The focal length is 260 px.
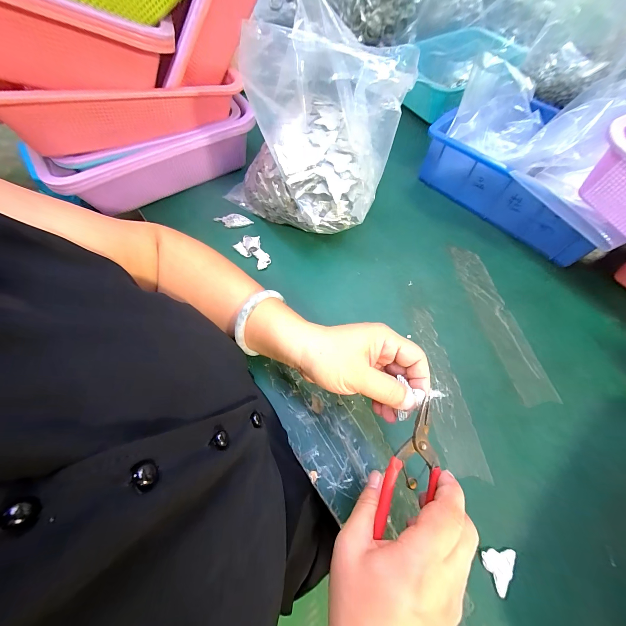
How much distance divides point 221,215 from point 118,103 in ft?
0.547

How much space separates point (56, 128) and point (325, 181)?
32.0 cm

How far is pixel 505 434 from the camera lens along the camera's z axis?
28.5 centimetres

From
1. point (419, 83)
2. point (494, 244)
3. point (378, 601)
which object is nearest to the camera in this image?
point (378, 601)

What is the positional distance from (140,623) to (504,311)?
0.428 meters

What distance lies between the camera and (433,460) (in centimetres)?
20.6

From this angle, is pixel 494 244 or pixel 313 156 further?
pixel 494 244

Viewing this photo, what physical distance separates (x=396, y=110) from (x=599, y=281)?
393 mm

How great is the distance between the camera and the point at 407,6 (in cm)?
51.5

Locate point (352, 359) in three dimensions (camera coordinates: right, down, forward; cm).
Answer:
(3.0, 3.6, 20.4)

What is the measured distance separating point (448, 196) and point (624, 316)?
29.4 cm

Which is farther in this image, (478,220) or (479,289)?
(478,220)

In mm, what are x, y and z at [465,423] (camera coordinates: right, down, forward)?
(168, 121, 291)

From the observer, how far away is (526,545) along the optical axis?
24.1 cm

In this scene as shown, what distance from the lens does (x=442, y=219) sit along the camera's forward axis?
43.6 cm

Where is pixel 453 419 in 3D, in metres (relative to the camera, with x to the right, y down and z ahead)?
(0.156, 0.118, 0.292)

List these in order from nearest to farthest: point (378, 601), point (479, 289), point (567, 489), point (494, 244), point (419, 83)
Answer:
point (378, 601), point (567, 489), point (479, 289), point (494, 244), point (419, 83)

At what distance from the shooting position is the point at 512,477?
267 mm

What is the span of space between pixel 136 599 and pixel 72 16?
43.2 centimetres

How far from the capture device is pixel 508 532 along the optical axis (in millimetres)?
246

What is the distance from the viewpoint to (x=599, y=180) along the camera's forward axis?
0.288 meters

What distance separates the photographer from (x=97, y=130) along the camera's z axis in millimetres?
329
